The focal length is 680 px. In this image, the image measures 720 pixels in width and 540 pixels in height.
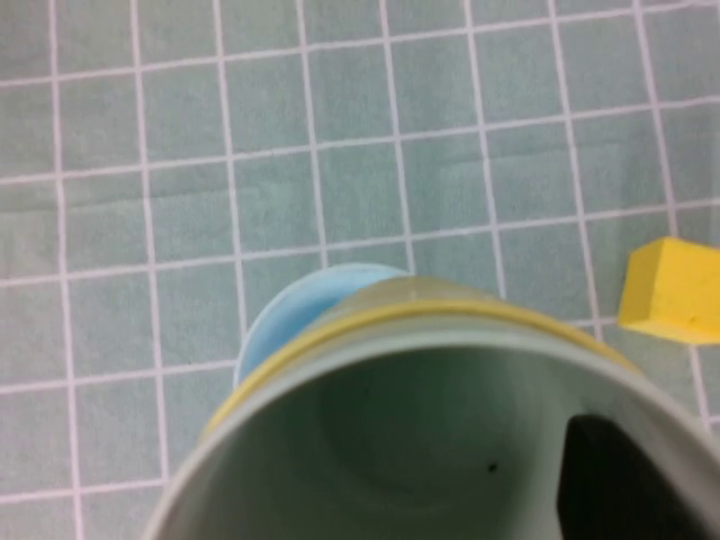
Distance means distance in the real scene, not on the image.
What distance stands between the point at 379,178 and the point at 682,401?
0.17m

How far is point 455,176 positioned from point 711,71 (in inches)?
5.25

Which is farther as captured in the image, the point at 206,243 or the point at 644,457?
the point at 206,243

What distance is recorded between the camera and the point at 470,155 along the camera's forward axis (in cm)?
32.5

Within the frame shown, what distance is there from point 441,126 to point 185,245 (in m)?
0.14

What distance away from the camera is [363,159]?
32.6cm

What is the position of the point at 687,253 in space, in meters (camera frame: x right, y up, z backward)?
(0.139, 0.011, -0.283)

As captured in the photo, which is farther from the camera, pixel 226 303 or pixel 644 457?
pixel 226 303

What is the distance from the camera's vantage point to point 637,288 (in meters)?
0.30

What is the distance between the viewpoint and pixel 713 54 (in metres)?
0.33

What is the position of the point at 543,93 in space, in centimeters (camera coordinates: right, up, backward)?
(9.2, 8.9, -32.8)

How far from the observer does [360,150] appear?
327mm

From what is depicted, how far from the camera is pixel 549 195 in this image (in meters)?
0.32

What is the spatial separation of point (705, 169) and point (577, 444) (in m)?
0.26

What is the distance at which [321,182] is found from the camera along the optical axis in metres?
0.33

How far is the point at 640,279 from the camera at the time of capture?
301 mm

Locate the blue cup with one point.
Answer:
(298, 305)

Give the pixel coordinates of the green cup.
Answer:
(394, 432)
